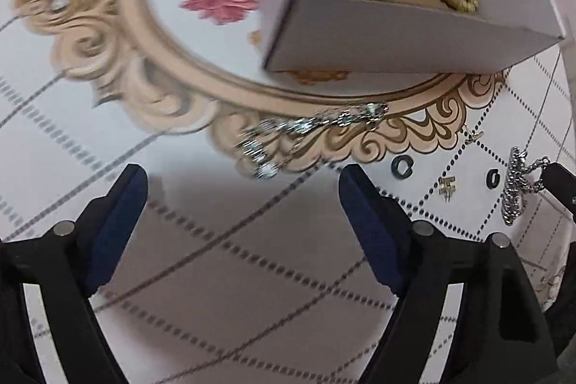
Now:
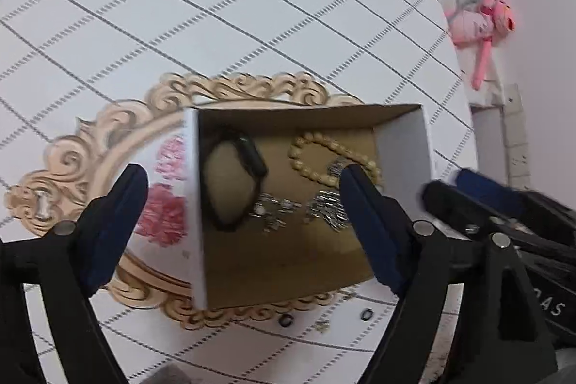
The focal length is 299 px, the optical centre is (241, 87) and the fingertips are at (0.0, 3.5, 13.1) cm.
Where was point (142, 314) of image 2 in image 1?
[176, 143]
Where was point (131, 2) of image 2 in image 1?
out of view
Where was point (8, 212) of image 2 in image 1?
[12, 14]
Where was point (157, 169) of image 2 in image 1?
out of view
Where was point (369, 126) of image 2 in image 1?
out of view
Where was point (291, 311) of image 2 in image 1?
[408, 150]
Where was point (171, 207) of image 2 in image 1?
out of view
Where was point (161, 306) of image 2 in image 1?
[208, 126]
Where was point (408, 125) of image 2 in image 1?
out of view
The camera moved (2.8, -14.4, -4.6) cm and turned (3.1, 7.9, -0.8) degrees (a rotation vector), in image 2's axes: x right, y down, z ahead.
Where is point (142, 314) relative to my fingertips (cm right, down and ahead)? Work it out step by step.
In image 1: (176, 143)
Lens distortion: too large to triangulate
Depth: about 17.3 cm
Right of the camera: about -7.7 cm
Down from the camera: about 17.8 cm
Offset = (right, down, depth) - fingertips = (-7.7, 17.8, 17.3) - (0.0, 3.5, 13.1) = (-7.7, 14.3, 4.2) cm
Between the fingers? no
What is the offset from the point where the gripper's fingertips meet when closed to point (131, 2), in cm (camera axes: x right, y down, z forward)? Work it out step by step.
In image 1: out of view, so can't triangulate
Depth: about 25.5 cm
Right of the camera: about -10.2 cm
Down from the camera: about -7.8 cm
Offset = (right, down, depth) - fingertips = (-10.2, -7.8, 25.5) - (0.0, 3.5, 13.1) = (-10.2, -11.3, 12.4) cm
Between the fingers? no
